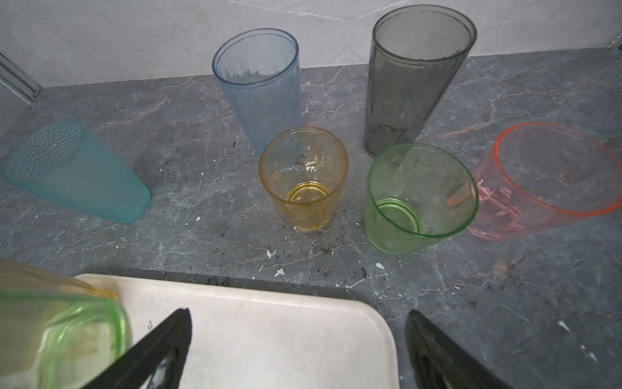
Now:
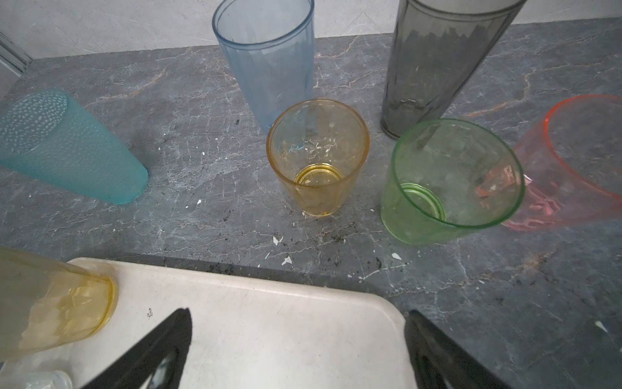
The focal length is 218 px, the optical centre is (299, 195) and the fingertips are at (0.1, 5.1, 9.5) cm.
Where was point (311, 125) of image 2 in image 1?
[300, 148]
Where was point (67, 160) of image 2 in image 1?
[79, 184]
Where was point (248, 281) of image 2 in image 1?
[243, 292]
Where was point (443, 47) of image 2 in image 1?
[409, 84]
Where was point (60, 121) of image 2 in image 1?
[74, 148]
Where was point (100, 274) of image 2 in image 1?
[104, 289]
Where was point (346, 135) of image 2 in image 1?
[330, 157]
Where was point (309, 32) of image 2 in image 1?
[295, 72]
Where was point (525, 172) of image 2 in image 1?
[486, 186]
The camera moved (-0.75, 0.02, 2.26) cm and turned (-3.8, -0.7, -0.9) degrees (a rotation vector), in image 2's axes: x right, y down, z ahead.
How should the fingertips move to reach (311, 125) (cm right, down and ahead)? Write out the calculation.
Match in image 1: (300, 148)
Lens distortion: small
Corrected for the turn = (300, 148) rotated by (3.8, 0.7, 0.9) degrees = (304, 133)
Parallax in y = 133 − 125 = 8 px, too small to triangulate
Estimated depth ≈ 20.9 cm
Right of the camera ≈ 1.2 cm
Down from the camera ≈ -6.3 cm
Offset = (right, down, depth) − fingertips = (1.2, -6.3, 20.9) − (0.1, 5.1, 9.5) = (1.1, -11.4, 11.4) cm
If I closed now, would that point be between the fingertips? no
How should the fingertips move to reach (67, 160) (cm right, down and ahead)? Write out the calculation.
Match in image 1: (79, 184)
Lens distortion: small
Corrected for the turn = (79, 184) rotated by (3.8, 0.7, 0.9) degrees = (83, 166)
Parallax in x = 83 − 67 = 16 px
Pixels from centre = 83 − 299 = -216 px
Depth = (focal length × move right − pixels from centre × move ahead) ÷ parallax = (218 × (-0.75) − (-216) × 2.26) ÷ 16 = (-163.5 − (-488.16)) ÷ 16 = 324.66 ÷ 16 = 20.3 cm
Right of the camera ≈ -21.6 cm
Down from the camera ≈ -3.0 cm
Offset = (right, down, depth) − fingertips = (-21.6, -3.0, 20.3) − (0.1, 5.1, 9.5) = (-21.7, -8.1, 10.8) cm
If I closed now, would that point be between the fingertips? no
